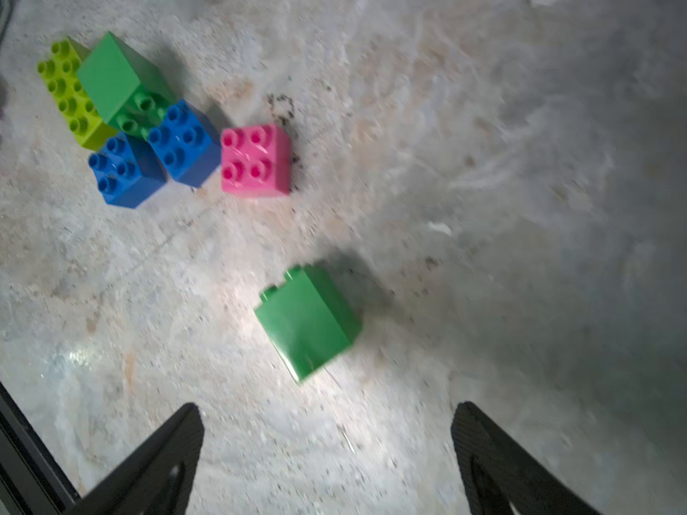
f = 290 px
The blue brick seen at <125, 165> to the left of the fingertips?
yes

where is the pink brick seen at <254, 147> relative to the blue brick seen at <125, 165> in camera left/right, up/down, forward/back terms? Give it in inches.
right 3.2 in, up 0.1 in and back 0.7 in

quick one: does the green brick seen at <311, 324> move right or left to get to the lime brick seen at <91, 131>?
left

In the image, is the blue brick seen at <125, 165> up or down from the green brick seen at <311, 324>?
up

